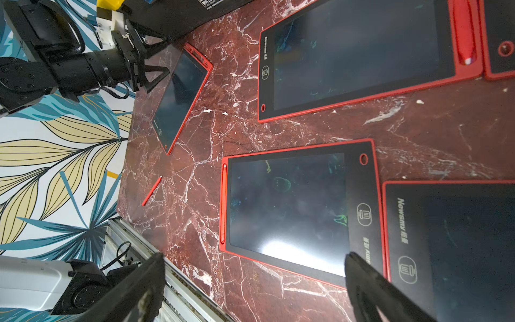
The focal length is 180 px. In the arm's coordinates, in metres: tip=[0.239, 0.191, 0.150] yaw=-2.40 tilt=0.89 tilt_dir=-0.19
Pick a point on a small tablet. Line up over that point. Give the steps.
Small tablet: pixel (299, 197)
Going straight down, the gripper lands at: (326, 230)
Offset right in the picture ≈ -0.029 m
Offset up in the picture ≈ 0.033 m
Picture right, in the arm's axes = (cos(yaw), sin(yaw)) = (cos(-2.40), sin(-2.40)) = (-0.737, -0.675)
Picture up, in the arm's axes = (-sin(yaw), cos(yaw)) = (0.675, -0.737)
Move = offset right × picture right + offset up × picture up = -0.029 × (-0.737, -0.675) + 0.033 × (0.675, -0.737) = (0.044, -0.005) m
Target = tip + move = (0.239, 0.191) + (0.044, -0.005) = (0.283, 0.186) m
Length of the move = √(0.044² + (-0.005)²) = 0.044 m
Lined up already (within 0.02 m)? 0.044 ≥ 0.02, so no
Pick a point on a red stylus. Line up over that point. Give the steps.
Red stylus: pixel (158, 181)
Going straight down, the gripper lands at: (326, 230)
Offset right in the picture ≈ -0.397 m
Offset up in the picture ≈ 0.070 m
Picture right, in the arm's axes = (cos(yaw), sin(yaw)) = (cos(-2.40), sin(-2.40)) = (-0.737, -0.675)
Picture up, in the arm's axes = (-sin(yaw), cos(yaw)) = (0.675, -0.737)
Move = offset right × picture right + offset up × picture up = -0.397 × (-0.737, -0.675) + 0.070 × (0.675, -0.737) = (0.340, 0.216) m
Target = tip + move = (0.239, 0.191) + (0.340, 0.216) = (0.579, 0.407) m
Length of the move = √(0.340² + 0.216²) = 0.403 m
Lined up already (within 0.02 m)? 0.403 ≥ 0.02, so no
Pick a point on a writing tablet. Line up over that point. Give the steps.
Writing tablet: pixel (349, 51)
Going straight down, the gripper lands at: (326, 230)
Offset right in the picture ≈ 0.043 m
Offset up in the picture ≈ 0.187 m
Picture right, in the arm's axes = (cos(yaw), sin(yaw)) = (cos(-2.40), sin(-2.40)) = (-0.737, -0.675)
Picture up, in the arm's axes = (-sin(yaw), cos(yaw)) = (0.675, -0.737)
Move = offset right × picture right + offset up × picture up = 0.043 × (-0.737, -0.675) + 0.187 × (0.675, -0.737) = (0.095, -0.167) m
Target = tip + move = (0.239, 0.191) + (0.095, -0.167) = (0.334, 0.024) m
Length of the move = √(0.095² + (-0.167)²) = 0.192 m
Lined up already (within 0.02 m)? 0.192 ≥ 0.02, so no
